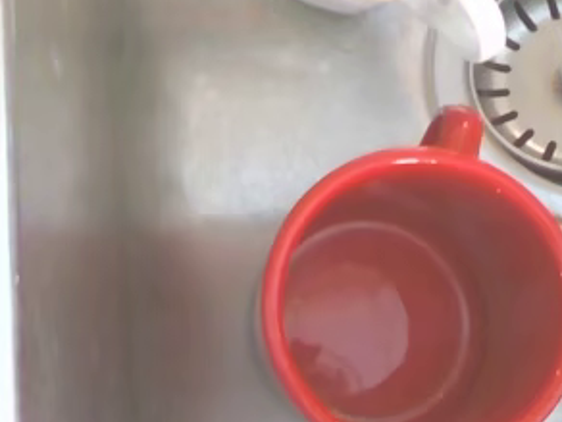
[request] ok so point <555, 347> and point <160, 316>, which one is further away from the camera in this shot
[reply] Point <160, 316>.
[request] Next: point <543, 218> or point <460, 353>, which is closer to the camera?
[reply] Point <543, 218>.
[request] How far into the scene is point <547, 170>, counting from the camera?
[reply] Around 17.3 inches.
